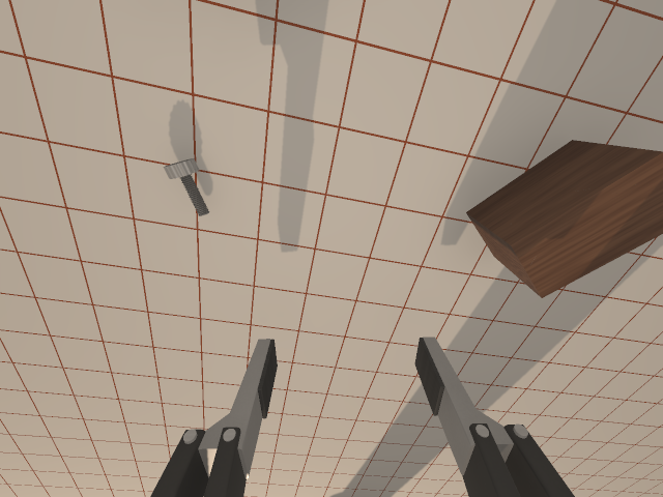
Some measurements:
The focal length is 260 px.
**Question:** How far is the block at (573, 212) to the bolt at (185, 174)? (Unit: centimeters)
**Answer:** approx. 17.2 centimeters

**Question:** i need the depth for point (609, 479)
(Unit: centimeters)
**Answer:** approx. 32.5 centimeters

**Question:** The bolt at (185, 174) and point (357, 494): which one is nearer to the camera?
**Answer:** the bolt at (185, 174)

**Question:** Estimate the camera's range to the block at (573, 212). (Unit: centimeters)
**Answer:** approx. 11.0 centimeters

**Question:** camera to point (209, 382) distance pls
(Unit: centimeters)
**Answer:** approx. 21.7 centimeters

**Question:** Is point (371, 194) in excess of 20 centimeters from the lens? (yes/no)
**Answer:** no

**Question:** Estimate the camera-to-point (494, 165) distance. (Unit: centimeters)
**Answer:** approx. 14.1 centimeters

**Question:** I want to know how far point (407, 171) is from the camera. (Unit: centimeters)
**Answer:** approx. 14.1 centimeters

